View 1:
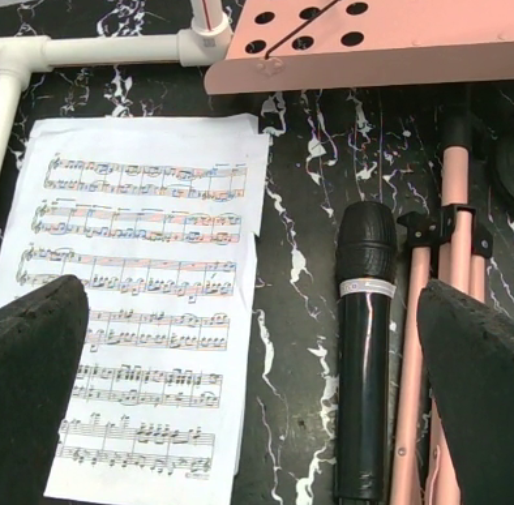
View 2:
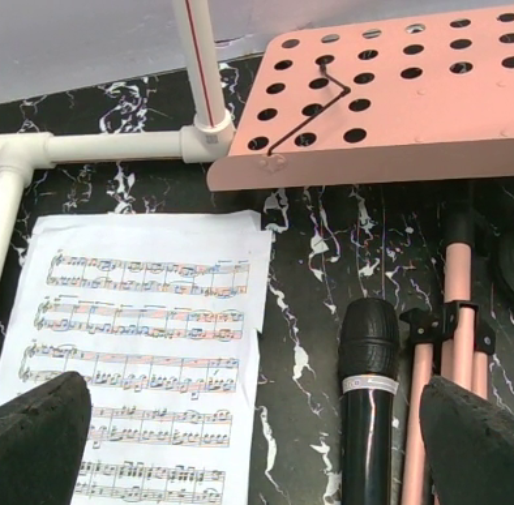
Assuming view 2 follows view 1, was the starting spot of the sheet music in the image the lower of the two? no
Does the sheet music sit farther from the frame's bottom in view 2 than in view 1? no
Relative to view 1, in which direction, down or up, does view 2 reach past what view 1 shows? up
